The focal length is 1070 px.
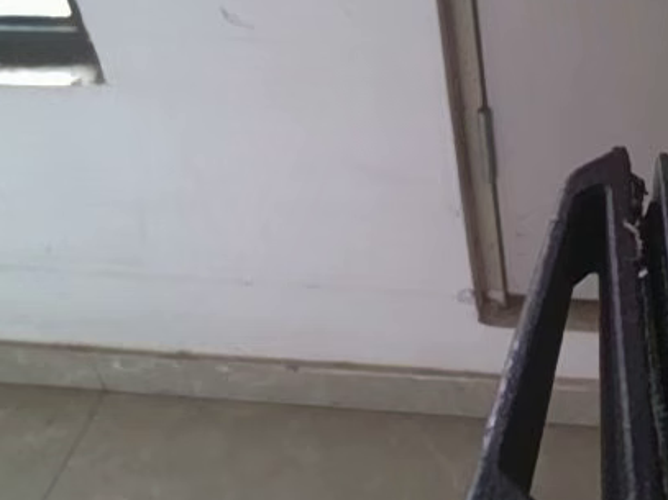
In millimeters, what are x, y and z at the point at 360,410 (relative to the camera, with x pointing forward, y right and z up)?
(1560, 43, -229)

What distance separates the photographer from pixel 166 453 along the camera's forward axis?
62.09 inches

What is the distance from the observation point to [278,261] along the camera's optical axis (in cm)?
142.4

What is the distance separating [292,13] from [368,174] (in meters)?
0.217

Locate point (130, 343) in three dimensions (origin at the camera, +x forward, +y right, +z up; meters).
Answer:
(1.630, -0.280, -0.134)

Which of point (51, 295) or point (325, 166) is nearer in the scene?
point (325, 166)

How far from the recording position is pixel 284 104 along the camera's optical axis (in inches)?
49.05

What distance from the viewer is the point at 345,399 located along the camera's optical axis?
1553 millimetres

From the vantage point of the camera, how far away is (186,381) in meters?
1.629

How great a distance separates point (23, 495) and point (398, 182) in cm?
70.7

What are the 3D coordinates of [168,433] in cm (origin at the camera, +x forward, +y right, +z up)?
(160.3, -22.5, -26.1)

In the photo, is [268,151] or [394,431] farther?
[394,431]

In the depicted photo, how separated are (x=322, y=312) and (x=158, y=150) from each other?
0.304 m

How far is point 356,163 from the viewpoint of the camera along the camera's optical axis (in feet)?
4.187

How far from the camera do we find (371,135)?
1239 mm

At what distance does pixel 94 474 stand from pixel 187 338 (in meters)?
0.223

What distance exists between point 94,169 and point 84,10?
23.0 centimetres

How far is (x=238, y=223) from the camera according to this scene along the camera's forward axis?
4.597 feet

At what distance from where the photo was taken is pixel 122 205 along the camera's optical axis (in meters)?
1.438

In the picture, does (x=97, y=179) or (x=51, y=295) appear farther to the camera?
(x=51, y=295)

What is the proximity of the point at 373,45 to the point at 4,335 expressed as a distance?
2.691ft
